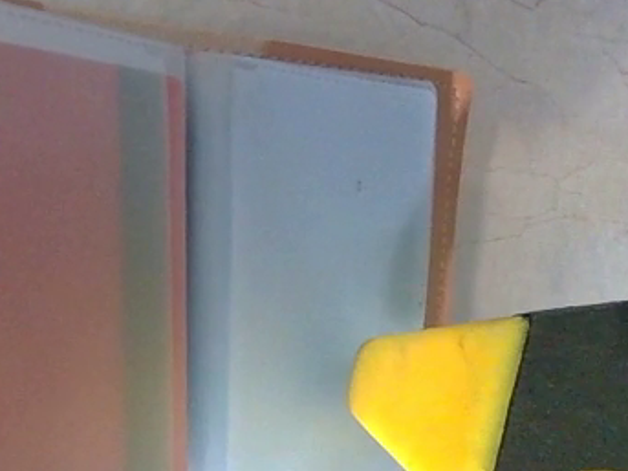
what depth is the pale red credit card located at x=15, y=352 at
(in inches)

3.6 inches.

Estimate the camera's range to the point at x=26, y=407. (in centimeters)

Roughly 9.4 centimeters from the viewpoint.

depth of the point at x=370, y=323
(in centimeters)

15.4 centimeters from the camera.

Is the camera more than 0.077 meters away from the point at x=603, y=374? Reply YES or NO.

YES.

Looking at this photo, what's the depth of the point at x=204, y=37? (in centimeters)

Roughly 13.8 centimeters from the viewpoint.

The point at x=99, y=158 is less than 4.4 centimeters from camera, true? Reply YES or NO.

NO.

